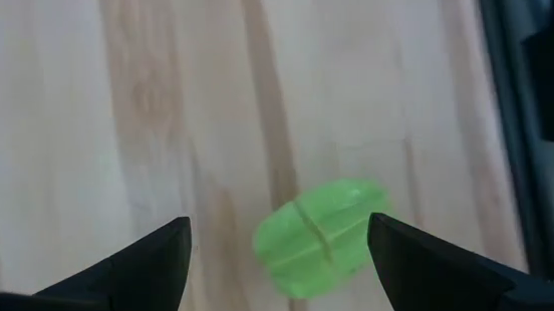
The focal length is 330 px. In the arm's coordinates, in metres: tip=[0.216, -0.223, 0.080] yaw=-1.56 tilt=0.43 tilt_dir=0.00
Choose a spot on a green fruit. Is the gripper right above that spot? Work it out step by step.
Green fruit: pixel (310, 239)
Spot straight below the gripper: (266, 217)
Error right in the image ≈ 0.021 m
Error up in the image ≈ -0.009 m
Image right, in the arm's axes = (cos(yaw), sin(yaw)) = (cos(-1.56), sin(-1.56)) = (0.011, -1.000)
Image up, in the arm's axes = (-sin(yaw), cos(yaw)) = (1.000, 0.011)
Move = error right · image right + error up · image up = 0.021 · (0.011, -1.000) + (-0.009) · (1.000, 0.011) = (-0.009, -0.021) m
New position = tip + move = (0.216, -0.223) + (-0.009, -0.021) = (0.207, -0.244) m
Length of the move = √((-0.009)² + (-0.021)²) = 0.023 m
Lined up (within 0.02 m)? 0.023 ≥ 0.02, so no
